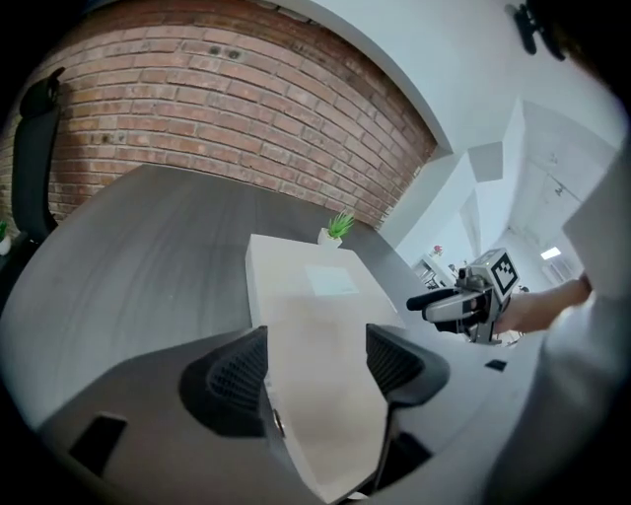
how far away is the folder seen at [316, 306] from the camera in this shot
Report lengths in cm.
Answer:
Estimated at 18.8 centimeters.
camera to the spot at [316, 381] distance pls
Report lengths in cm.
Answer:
About 11.7 centimeters from the camera.
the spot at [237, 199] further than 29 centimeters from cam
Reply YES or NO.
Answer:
YES
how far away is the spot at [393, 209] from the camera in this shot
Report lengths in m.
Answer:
Looks like 0.902 meters.
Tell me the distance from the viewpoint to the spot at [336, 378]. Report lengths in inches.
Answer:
Somewhere near 5.0 inches.
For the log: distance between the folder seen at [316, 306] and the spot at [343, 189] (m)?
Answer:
My estimate is 0.664 meters.
